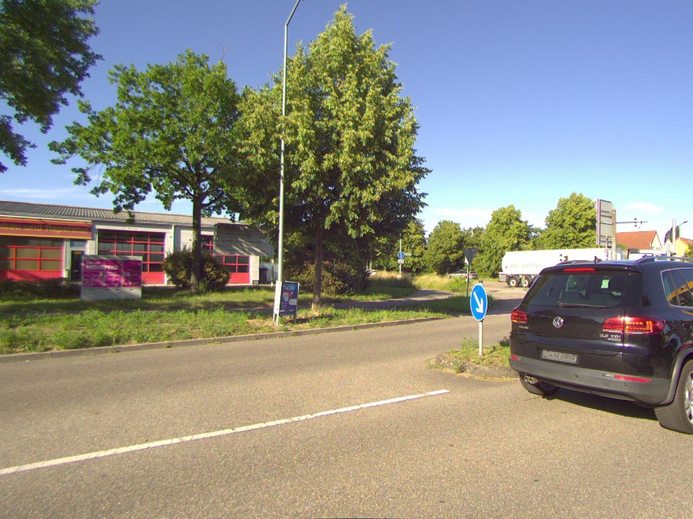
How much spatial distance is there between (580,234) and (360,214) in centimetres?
5657

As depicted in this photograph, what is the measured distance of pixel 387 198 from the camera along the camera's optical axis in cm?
1444

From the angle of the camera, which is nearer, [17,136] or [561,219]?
[17,136]

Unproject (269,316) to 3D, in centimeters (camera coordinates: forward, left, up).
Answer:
(1244, 222, -159)

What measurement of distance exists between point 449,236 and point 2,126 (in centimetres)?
7380

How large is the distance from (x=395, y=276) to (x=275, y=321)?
2351 centimetres

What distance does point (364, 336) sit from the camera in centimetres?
1023

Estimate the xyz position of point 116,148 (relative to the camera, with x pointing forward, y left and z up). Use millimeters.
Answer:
(16743, 8844, 4088)

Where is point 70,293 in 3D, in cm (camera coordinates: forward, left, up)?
(1758, 1114, -131)

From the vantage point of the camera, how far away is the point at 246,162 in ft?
38.5

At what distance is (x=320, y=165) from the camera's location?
11792mm

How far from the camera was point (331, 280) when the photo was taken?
21869 millimetres

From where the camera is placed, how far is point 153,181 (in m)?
16.6

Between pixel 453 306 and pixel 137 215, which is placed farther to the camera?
pixel 137 215

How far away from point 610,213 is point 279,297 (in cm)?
3082

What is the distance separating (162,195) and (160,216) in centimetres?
1526

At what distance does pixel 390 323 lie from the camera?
12990 millimetres

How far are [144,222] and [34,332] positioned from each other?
21.7m

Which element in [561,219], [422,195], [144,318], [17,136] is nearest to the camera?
[17,136]

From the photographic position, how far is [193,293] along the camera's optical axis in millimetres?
18276

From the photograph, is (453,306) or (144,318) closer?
(144,318)

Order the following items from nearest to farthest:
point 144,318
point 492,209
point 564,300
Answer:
1. point 564,300
2. point 144,318
3. point 492,209

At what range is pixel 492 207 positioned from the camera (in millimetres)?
71896
